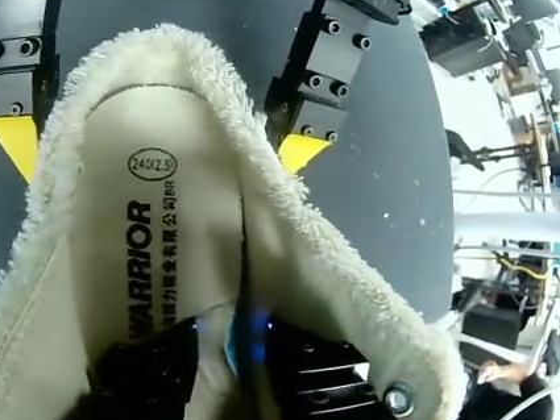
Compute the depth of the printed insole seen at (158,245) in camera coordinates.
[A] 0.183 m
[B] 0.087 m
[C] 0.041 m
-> B
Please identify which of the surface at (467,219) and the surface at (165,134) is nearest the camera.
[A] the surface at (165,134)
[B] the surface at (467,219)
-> A
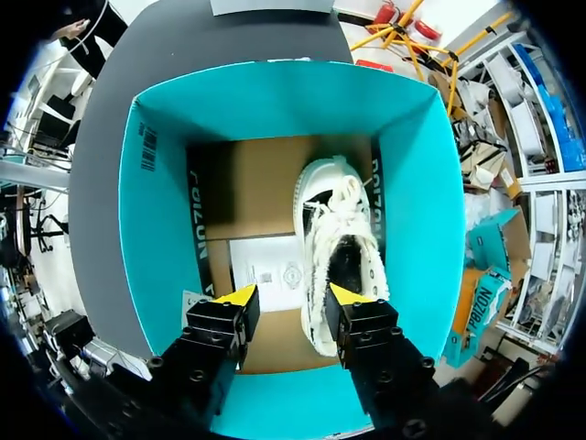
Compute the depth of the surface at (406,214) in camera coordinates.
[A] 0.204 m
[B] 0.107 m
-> A
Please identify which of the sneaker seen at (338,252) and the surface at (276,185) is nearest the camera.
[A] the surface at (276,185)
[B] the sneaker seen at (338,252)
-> B
